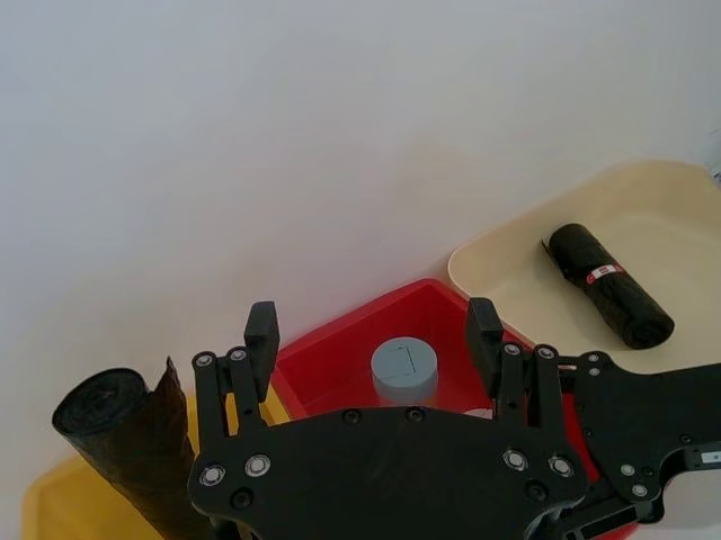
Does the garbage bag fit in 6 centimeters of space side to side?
Yes.
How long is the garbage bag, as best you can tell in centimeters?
16 centimeters.
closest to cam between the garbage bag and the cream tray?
The garbage bag.
